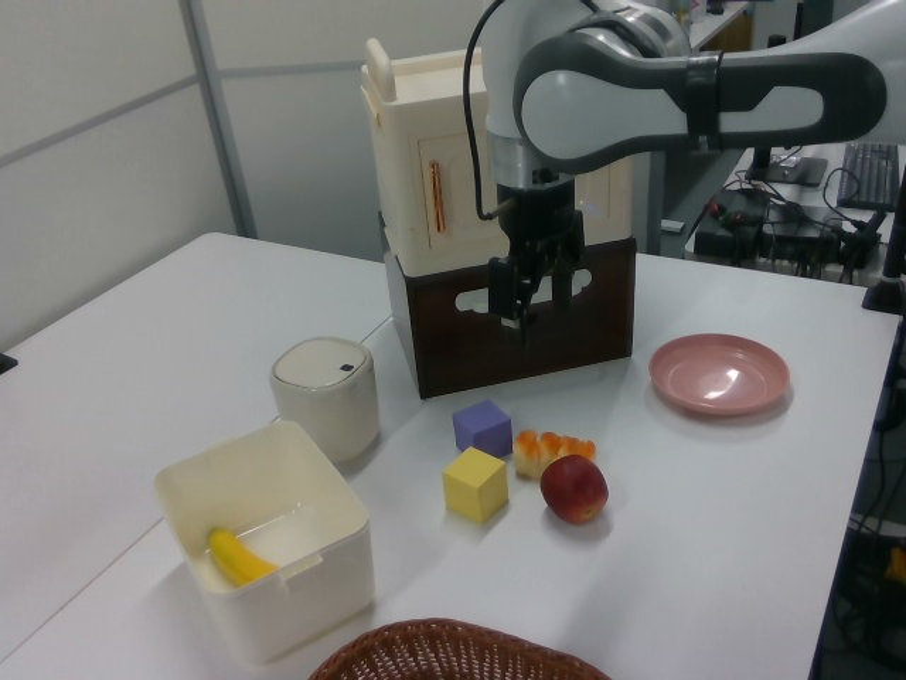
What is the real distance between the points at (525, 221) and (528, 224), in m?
0.004
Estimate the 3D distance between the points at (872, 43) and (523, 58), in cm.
27.5
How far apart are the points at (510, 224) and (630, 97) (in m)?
0.23
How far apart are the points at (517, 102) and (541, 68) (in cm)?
3.7
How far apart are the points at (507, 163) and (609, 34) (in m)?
0.17
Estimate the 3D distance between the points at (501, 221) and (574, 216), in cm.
7.0
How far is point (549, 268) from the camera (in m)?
0.88
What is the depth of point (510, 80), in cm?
74.0
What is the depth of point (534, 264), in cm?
84.8
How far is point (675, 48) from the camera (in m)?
0.70
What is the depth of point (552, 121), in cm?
63.9
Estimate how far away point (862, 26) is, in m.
0.57
